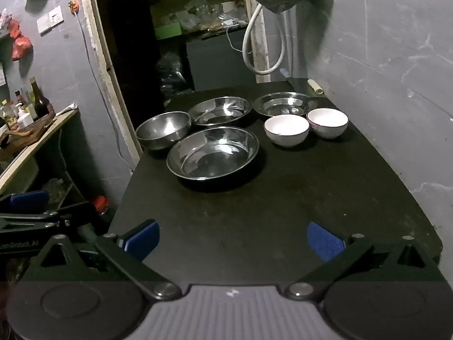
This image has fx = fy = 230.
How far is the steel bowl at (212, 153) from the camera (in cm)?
40.6
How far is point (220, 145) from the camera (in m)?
0.456
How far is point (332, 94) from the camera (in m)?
0.575
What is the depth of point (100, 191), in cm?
131.4
